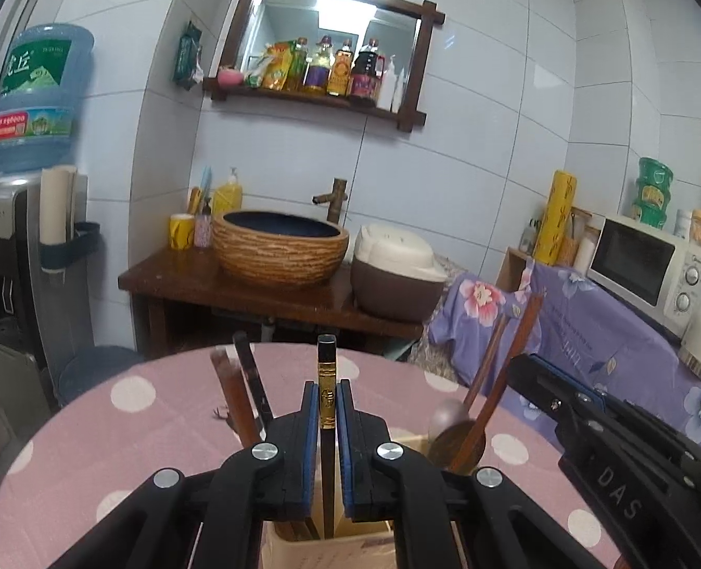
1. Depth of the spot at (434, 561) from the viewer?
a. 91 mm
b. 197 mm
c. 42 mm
c. 42 mm
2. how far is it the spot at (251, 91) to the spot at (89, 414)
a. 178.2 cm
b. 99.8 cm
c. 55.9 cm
b. 99.8 cm
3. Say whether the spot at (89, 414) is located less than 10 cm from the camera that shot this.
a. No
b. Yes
a. No
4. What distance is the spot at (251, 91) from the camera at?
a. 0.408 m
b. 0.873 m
b. 0.873 m
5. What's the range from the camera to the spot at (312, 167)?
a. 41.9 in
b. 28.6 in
a. 41.9 in
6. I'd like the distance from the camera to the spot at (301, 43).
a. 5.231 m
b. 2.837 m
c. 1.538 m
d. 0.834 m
d. 0.834 m
